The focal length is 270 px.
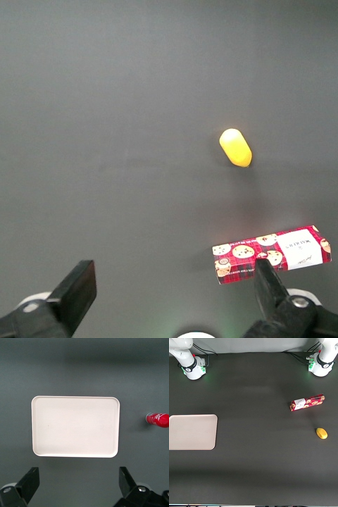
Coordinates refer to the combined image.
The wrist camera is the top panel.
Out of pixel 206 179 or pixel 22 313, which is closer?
pixel 22 313

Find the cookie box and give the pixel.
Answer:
(272, 254)

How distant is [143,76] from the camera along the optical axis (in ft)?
1.835

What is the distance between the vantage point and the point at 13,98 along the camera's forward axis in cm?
59.5

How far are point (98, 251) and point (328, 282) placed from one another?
0.555 meters

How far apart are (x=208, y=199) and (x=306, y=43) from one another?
37.5 centimetres

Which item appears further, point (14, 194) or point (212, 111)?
point (14, 194)

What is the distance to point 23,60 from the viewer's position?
0.578 meters

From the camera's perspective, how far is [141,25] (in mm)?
539

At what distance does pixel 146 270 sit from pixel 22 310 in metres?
0.586

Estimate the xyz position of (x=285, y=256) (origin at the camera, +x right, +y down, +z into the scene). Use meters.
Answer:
(0.236, 0.176, 0.531)

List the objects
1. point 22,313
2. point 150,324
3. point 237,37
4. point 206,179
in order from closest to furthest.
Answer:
point 22,313, point 237,37, point 206,179, point 150,324

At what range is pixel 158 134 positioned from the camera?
1.914ft

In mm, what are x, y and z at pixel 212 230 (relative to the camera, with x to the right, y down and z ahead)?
(101, 141, 618)

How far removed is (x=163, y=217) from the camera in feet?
2.040

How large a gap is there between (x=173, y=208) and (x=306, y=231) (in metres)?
0.298

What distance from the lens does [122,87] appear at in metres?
0.569

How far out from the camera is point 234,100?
55.4 cm
